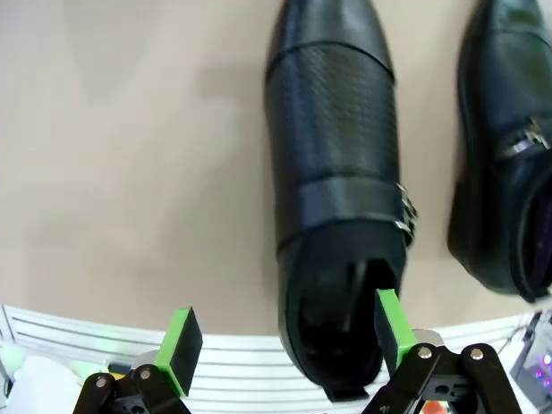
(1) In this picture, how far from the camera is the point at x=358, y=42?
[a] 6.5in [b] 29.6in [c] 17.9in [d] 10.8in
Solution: [a]
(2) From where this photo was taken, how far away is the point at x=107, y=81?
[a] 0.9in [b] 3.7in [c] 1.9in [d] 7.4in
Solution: [d]
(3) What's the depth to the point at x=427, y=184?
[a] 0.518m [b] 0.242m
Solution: [b]
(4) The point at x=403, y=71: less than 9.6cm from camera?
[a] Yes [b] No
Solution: [b]
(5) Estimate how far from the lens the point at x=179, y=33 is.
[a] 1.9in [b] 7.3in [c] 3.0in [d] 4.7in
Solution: [b]
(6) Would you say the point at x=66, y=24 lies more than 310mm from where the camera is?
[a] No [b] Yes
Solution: [a]
